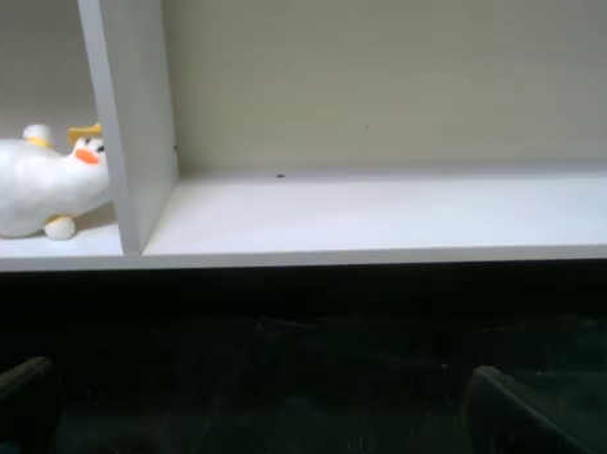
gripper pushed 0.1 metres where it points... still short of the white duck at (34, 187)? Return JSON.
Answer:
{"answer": true}
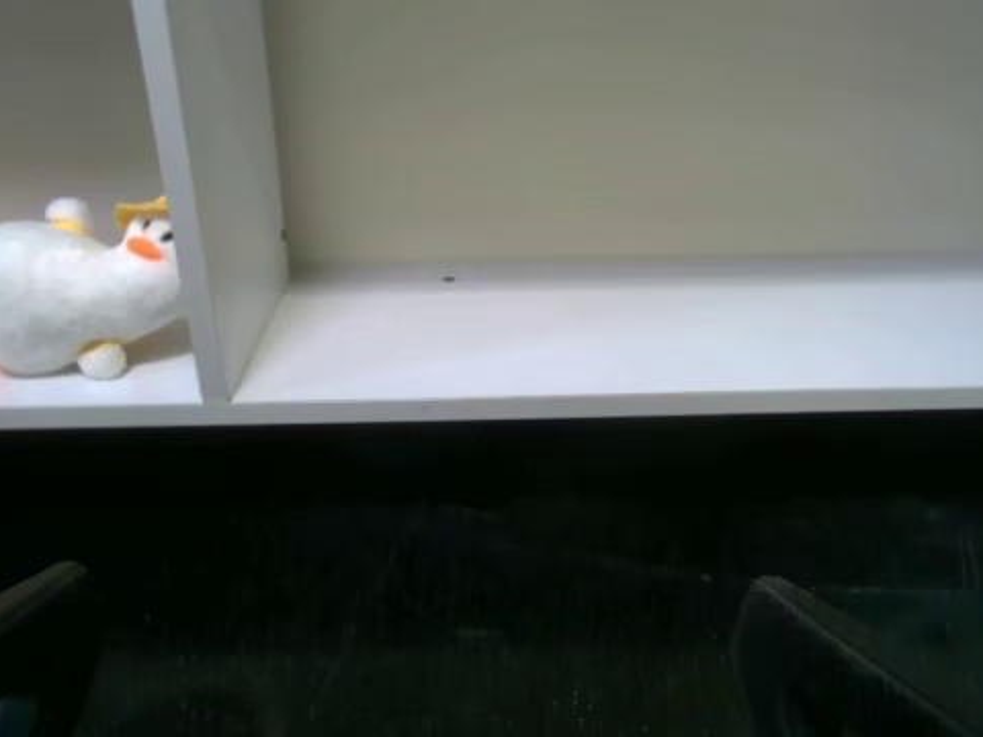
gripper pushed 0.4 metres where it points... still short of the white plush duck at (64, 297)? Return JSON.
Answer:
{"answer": false}
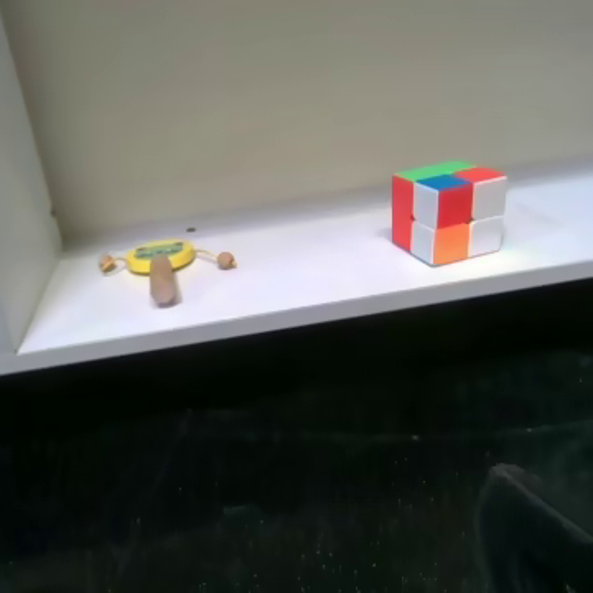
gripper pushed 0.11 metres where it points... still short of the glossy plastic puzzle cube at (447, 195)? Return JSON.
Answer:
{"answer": true}
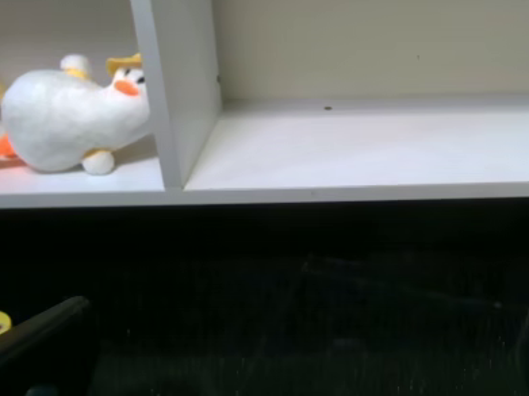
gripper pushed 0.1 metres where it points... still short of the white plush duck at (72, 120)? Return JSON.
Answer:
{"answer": true}
